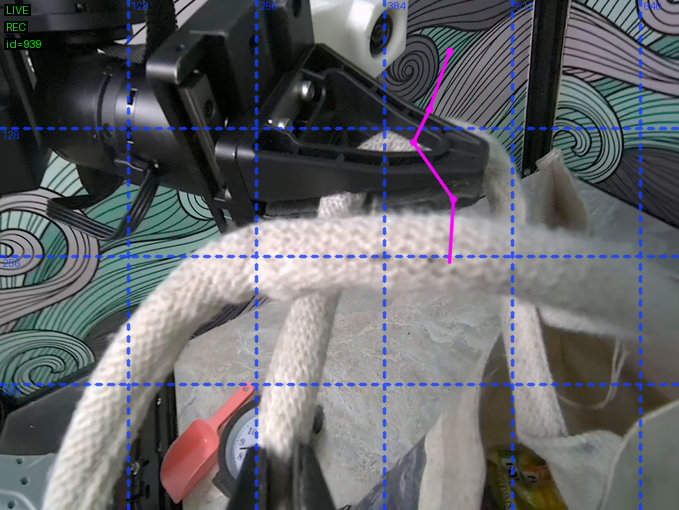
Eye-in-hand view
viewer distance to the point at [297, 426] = 8.7 centimetres
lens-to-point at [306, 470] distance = 7.5 centimetres
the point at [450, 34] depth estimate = 57.7 centimetres
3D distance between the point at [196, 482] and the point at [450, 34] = 65.4 centimetres
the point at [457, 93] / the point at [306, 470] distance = 65.1 centimetres
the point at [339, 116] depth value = 15.8 centimetres
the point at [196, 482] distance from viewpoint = 43.6 centimetres
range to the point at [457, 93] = 63.5 centimetres
